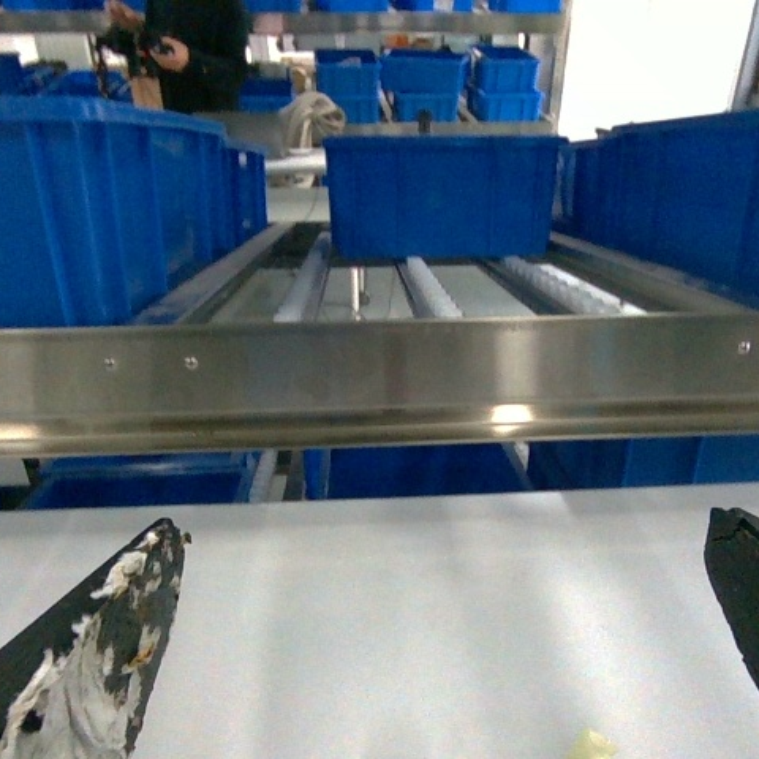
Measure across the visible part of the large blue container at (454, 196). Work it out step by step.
True size ~ 32.5 cm
Edges: (329, 196), (552, 196)
Apparent size = 552 - 329 = 223 px
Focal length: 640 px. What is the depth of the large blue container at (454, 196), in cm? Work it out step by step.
Distance = focal length * true size / apparent size = 640 * 32.5 / 223 = 93.3 cm
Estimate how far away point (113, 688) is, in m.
0.082
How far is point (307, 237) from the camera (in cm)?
117.3
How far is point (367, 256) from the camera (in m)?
0.951
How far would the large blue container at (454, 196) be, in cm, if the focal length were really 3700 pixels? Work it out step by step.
Distance = focal length * true size / apparent size = 3700 * 32.5 / 223 = 539.2 cm
